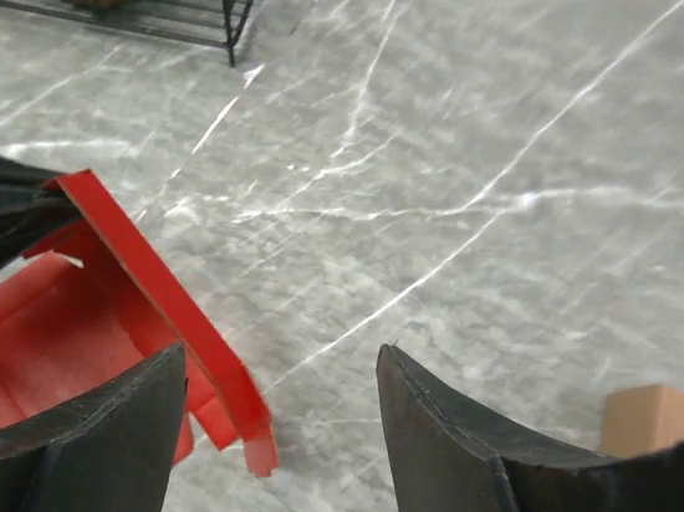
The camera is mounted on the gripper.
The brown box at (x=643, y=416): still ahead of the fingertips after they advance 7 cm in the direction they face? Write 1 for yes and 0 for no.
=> 0
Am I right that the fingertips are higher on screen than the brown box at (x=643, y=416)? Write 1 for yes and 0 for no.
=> 1
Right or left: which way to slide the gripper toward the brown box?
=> right
